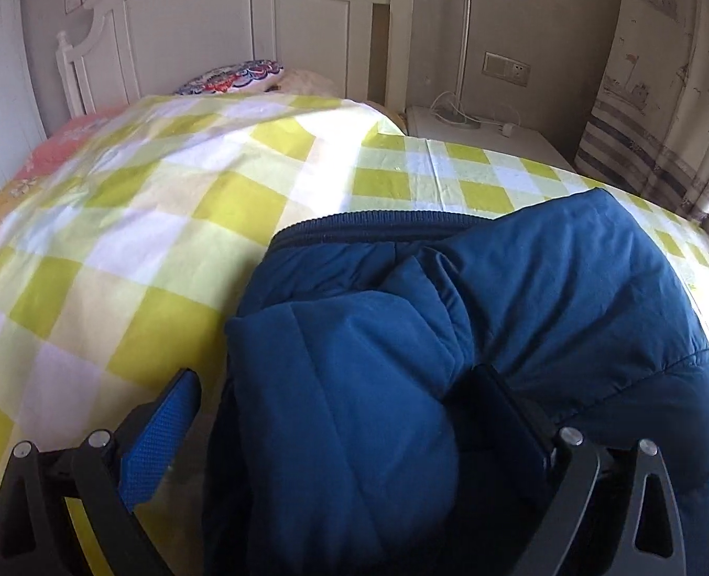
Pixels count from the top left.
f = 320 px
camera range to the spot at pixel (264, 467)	6.9 centimetres
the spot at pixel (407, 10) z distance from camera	69.9 centimetres
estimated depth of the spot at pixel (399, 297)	10.9 centimetres
